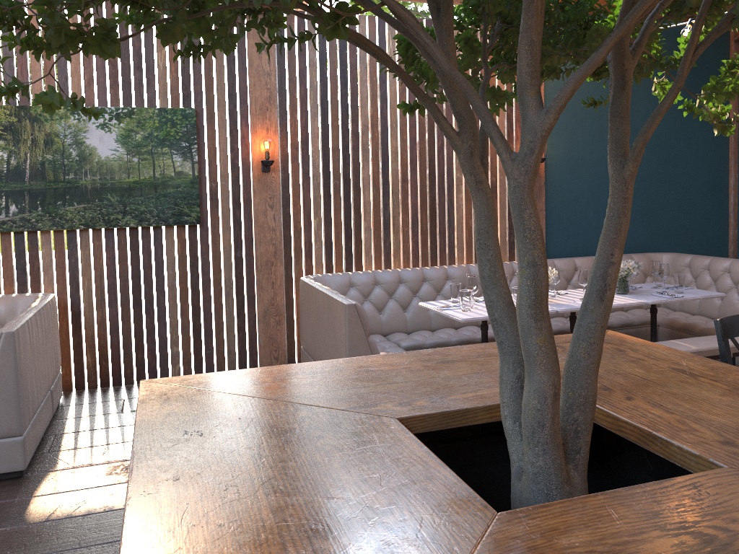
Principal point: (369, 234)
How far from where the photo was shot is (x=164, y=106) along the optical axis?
213 inches

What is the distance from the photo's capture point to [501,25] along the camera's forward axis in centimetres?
197

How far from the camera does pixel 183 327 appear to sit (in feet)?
18.2

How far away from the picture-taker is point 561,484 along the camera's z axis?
1362mm

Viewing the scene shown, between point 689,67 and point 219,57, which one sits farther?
point 219,57

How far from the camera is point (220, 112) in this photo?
5.57m

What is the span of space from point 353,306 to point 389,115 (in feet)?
8.14

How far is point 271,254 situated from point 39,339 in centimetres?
208

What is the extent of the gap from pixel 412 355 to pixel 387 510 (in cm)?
109

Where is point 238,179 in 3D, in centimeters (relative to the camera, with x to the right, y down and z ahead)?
(-116, -48, 564)

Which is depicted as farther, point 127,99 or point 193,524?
point 127,99

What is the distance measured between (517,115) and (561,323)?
2115 millimetres

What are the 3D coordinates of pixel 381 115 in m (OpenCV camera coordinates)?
(0.11, -1.11, 6.02)

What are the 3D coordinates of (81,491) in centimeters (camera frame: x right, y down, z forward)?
(-156, 140, 346)

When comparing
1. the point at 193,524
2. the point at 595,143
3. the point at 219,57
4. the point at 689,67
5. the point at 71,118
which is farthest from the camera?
the point at 595,143

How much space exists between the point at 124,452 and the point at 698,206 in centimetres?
646

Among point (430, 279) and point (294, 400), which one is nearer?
point (294, 400)

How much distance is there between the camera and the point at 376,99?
6.00 m

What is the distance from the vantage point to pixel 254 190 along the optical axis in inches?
224

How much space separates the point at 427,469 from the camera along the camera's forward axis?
1.31m

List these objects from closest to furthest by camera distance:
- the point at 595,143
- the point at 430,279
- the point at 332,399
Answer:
the point at 332,399 < the point at 430,279 < the point at 595,143

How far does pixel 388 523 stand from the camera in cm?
110

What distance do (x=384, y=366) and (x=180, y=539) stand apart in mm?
1098
